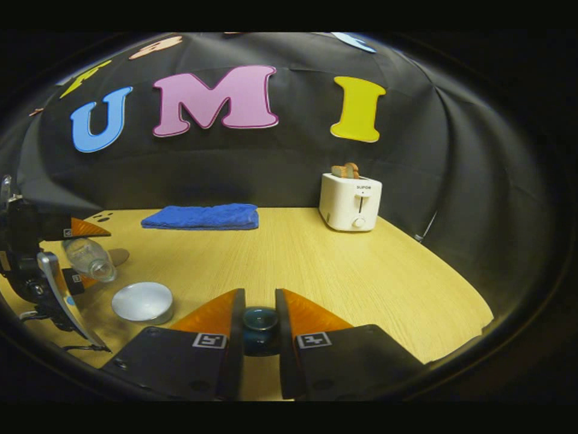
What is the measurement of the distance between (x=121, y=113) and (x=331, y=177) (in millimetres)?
813

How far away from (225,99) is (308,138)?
309 millimetres

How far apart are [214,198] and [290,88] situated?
0.519m

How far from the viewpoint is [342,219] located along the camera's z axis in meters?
0.505

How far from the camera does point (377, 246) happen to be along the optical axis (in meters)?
0.445

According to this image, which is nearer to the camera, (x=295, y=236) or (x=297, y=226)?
(x=295, y=236)

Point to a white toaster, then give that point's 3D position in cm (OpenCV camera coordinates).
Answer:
(351, 202), at (16.2, -4.3, 47.3)

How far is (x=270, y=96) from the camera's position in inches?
19.84

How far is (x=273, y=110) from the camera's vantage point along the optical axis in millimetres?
528

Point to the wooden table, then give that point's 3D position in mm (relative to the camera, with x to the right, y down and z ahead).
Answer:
(330, 272), at (81, 115, 342)

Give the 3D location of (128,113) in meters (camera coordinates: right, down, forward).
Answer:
(-0.565, -0.452, 0.422)

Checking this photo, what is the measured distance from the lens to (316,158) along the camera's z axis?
629 millimetres

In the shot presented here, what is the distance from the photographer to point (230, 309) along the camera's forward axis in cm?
10.2

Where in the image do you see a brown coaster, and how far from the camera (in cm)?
(118, 255), 32.6 cm

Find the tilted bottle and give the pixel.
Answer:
(90, 259)

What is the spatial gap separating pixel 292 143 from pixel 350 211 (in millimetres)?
314

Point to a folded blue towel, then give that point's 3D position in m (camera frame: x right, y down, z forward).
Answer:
(202, 217), at (-0.264, 0.000, 0.550)

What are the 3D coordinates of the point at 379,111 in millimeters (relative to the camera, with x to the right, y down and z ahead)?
(340, -420, 540)

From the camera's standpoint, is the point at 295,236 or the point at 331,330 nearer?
the point at 331,330

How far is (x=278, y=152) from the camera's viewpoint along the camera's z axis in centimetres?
60.8

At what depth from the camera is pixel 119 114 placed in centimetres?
40.8

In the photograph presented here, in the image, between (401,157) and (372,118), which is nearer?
(372,118)

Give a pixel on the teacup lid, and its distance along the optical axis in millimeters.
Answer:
(259, 322), 100 millimeters
